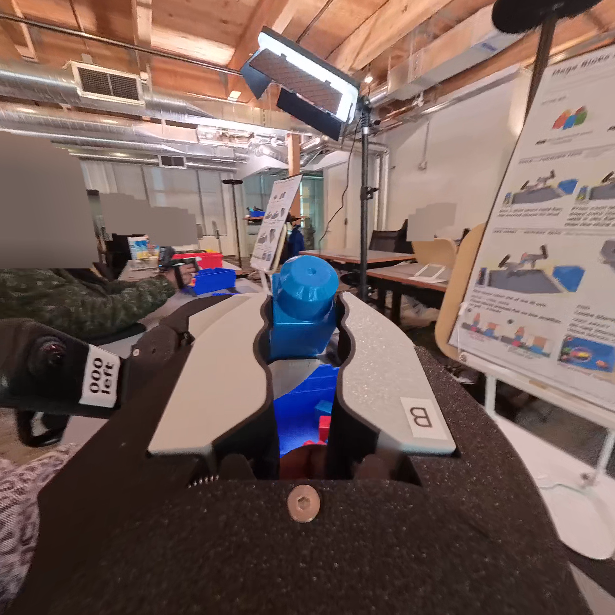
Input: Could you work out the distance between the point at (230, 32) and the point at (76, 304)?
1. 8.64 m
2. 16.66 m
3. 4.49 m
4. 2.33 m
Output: 3
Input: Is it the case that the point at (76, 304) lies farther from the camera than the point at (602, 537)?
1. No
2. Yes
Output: 2
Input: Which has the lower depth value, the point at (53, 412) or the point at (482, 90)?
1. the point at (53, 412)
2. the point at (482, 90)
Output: 1
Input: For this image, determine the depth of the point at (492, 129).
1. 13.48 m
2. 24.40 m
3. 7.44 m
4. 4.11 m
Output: 4
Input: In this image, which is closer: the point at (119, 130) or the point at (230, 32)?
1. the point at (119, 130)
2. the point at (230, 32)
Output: 2
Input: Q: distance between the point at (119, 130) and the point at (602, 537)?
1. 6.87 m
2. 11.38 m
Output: 1
